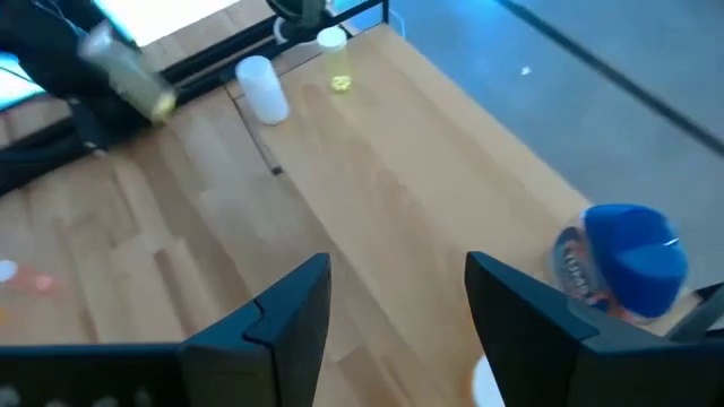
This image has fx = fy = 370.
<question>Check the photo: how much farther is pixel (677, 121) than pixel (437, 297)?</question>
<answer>127.3 centimeters</answer>
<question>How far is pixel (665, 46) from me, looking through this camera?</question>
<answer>176.3 centimeters</answer>
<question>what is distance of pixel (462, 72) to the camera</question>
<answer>176.0 centimeters</answer>
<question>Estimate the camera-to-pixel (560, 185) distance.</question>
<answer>31.9 centimeters</answer>
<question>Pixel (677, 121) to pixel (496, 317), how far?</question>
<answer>199.4 centimeters</answer>
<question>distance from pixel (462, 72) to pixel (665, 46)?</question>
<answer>100.4 centimeters</answer>
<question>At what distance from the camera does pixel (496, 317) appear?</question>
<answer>8.6 centimeters</answer>
